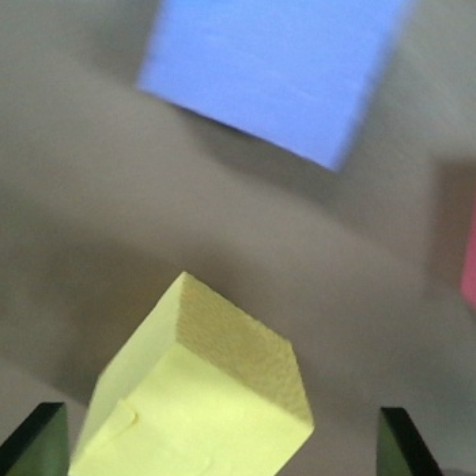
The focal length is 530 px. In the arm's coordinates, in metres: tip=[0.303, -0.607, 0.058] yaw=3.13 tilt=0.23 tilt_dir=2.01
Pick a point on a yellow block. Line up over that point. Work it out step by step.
Yellow block: at (192, 412)
Spot straight below the gripper: (222, 415)
Error right in the image ≈ -0.010 m
Error up in the image ≈ 0.002 m
Image right, in the arm's axes = (cos(yaw), sin(yaw)) = (cos(3.13), sin(3.13)) = (-1.000, 0.012)
Image up, in the arm's axes = (-sin(yaw), cos(yaw)) = (-0.012, -1.000)
Move = error right * image right + error up * image up = -0.010 * (-1.000, 0.012) + 0.002 * (-0.012, -1.000) = (0.010, -0.002) m
Target = tip + move = (0.303, -0.607) + (0.010, -0.002) = (0.313, -0.609) m
Length of the move = sqrt(0.010^2 + (-0.002)^2) = 0.010 m
Lined up to begin with (within 0.02 m)? 0.010 < 0.02, so yes
